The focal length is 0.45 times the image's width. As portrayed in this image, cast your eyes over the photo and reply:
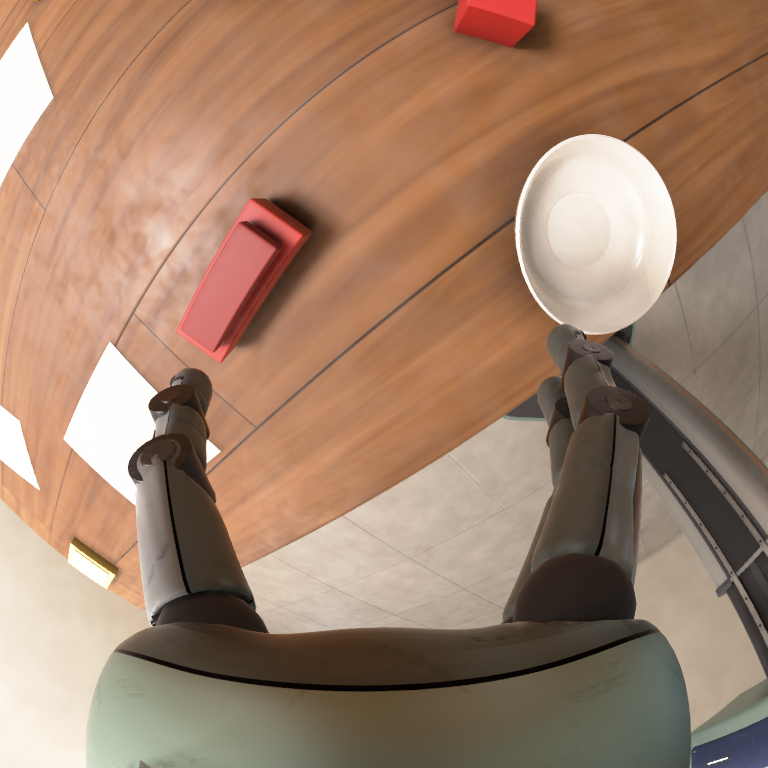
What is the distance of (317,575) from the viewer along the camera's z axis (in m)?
1.850

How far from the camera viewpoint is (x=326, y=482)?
38.5 centimetres

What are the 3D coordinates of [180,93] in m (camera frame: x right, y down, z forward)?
(-0.172, -0.246, 0.182)

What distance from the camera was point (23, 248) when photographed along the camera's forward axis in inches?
8.85

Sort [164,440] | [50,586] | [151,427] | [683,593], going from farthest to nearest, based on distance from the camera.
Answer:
[683,593] > [50,586] > [151,427] > [164,440]

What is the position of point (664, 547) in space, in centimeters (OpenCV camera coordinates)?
(232.4, 135.4, 196.5)

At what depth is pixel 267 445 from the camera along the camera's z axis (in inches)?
14.08

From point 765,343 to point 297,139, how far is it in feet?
8.069

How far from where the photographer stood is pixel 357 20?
162 millimetres

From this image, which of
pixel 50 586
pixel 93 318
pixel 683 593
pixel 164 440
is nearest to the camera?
pixel 164 440

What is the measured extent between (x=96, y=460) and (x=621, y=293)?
0.678 metres

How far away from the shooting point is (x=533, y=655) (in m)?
0.026

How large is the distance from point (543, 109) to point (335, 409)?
33.6 cm

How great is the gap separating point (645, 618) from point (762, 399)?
1827 millimetres

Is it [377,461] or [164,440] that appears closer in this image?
[164,440]

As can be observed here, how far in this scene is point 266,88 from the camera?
19.0 cm

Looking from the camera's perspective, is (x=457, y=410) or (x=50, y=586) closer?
(x=457, y=410)

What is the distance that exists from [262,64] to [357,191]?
143mm

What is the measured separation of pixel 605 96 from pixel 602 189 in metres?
0.096

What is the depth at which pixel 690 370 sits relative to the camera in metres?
1.192

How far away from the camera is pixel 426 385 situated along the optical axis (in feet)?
1.062

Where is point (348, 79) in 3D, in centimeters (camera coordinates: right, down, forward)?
(-2.7, -23.3, 19.1)
